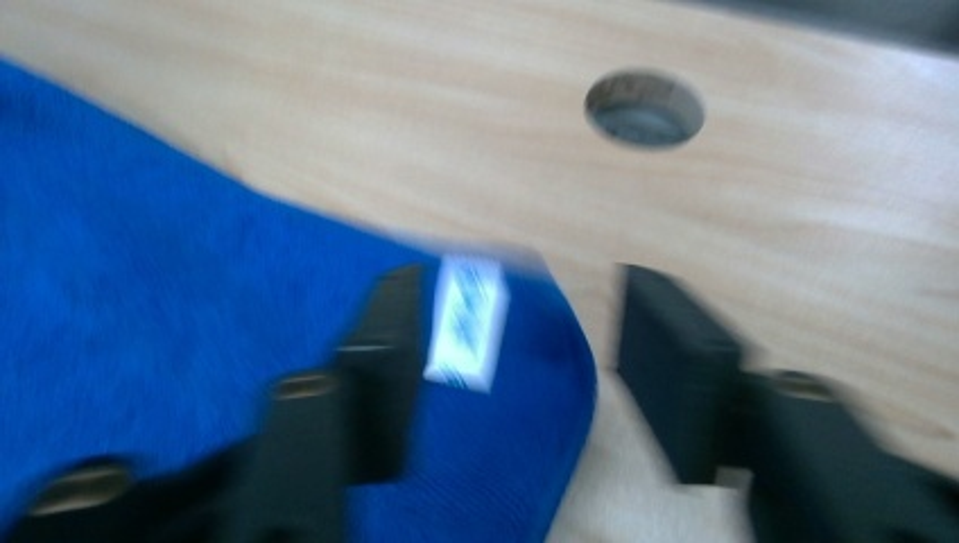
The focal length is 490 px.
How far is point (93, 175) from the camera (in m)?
0.197
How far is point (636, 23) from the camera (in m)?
0.240
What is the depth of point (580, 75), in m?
0.221
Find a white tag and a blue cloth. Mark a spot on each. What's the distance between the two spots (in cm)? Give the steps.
White tag: at (471, 306), depth ≈ 16.2 cm
Blue cloth: at (184, 288), depth ≈ 16.9 cm
Difference across the image ≈ 9.9 cm
Depth difference = 16.9 − 16.2 = 0.7 cm
Straight-line distance = √(difference across the image² + depth difference²) = √(9.9² + 0.7²) = 9.9 cm
